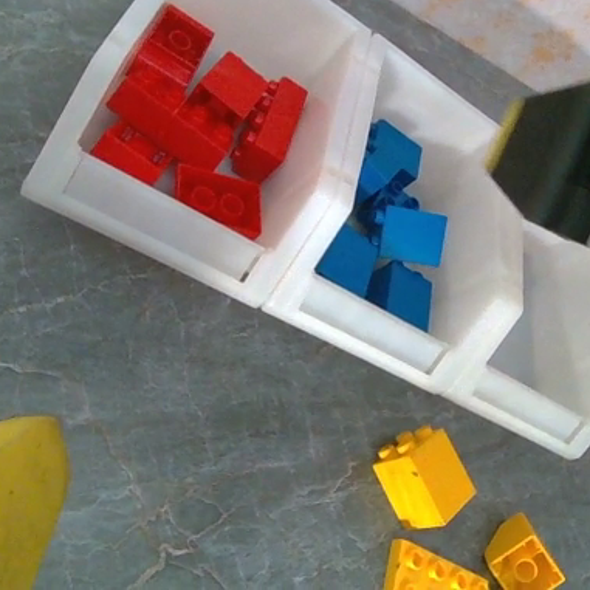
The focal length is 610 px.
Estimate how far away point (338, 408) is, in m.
0.338
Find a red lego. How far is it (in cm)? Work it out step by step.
Position in the image: (228, 198)
Edges: (175, 188), (261, 213)
Size in pixels = √((261 - 175)² + (213 - 188)²) = 90 px
Physical size ≈ 4.8 cm
Depth = focal length × physical size / size in pixels = 610 × 4.8 / 90 = 32.5 cm
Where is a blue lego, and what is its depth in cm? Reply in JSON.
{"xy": [400, 291], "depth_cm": 35.6}
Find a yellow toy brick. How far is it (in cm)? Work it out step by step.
Position in the image: (420, 473)
Edges: (387, 497), (459, 461)
Size in pixels = √((459 - 387)² + (497 - 461)²) = 80 px
Physical size ≈ 4.3 cm
Depth = focal length × physical size / size in pixels = 610 × 4.3 / 80 = 32.8 cm
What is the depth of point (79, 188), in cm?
26.2
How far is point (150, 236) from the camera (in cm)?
27.6
